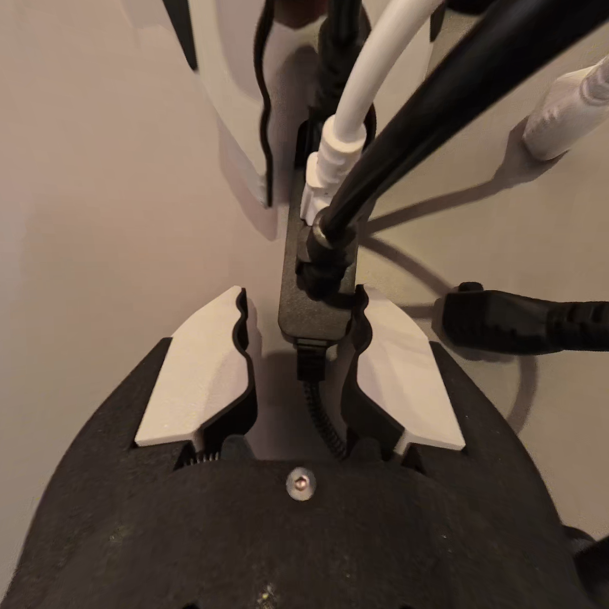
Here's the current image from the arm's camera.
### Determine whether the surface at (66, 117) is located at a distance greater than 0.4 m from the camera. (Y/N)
N

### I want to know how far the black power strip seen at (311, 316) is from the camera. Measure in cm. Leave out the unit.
12.0

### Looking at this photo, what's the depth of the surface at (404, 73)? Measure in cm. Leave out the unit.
9.9

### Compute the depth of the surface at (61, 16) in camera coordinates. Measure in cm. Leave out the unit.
19.4

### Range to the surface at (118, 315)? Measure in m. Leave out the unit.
0.170

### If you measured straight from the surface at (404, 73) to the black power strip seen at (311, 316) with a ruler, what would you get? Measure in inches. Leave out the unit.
4.1

